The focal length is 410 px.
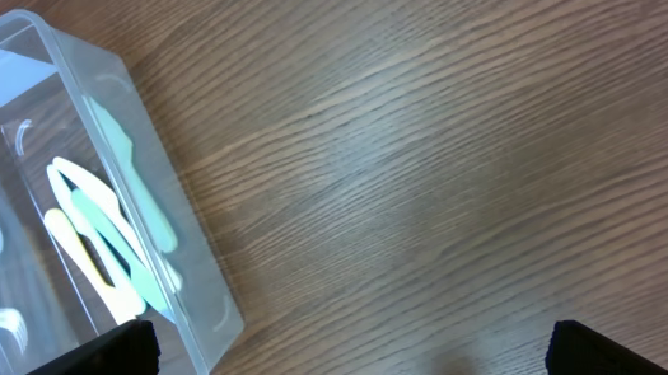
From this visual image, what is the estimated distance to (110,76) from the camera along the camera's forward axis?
0.367 m

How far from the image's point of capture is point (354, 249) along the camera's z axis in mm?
369

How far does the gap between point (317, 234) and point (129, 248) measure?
0.189 meters

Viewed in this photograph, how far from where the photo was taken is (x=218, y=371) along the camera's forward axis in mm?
410

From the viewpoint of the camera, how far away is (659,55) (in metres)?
0.306

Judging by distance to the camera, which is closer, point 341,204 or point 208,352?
point 208,352

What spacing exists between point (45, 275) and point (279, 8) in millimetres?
367

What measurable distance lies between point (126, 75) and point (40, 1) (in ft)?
0.401

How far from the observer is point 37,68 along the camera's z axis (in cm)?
37.3

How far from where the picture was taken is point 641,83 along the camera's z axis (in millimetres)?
310

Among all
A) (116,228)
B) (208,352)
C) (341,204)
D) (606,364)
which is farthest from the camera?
(116,228)

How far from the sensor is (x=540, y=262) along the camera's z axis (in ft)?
1.106

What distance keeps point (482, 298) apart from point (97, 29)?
437mm

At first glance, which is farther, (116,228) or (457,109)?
(116,228)

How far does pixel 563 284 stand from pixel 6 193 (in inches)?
21.65

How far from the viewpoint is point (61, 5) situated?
40.9cm

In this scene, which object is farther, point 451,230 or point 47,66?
point 47,66

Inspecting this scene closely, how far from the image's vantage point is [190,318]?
0.314m

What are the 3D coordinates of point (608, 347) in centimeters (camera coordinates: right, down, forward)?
(5.1, 3.0, 7.4)

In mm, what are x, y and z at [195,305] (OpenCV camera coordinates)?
(-115, 99, 346)

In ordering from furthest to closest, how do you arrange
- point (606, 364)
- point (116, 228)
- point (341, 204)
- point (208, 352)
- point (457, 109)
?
1. point (116, 228)
2. point (341, 204)
3. point (457, 109)
4. point (208, 352)
5. point (606, 364)

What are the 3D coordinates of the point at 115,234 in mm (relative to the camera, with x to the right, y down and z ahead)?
(-214, 46, 409)

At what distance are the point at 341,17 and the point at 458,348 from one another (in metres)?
0.306
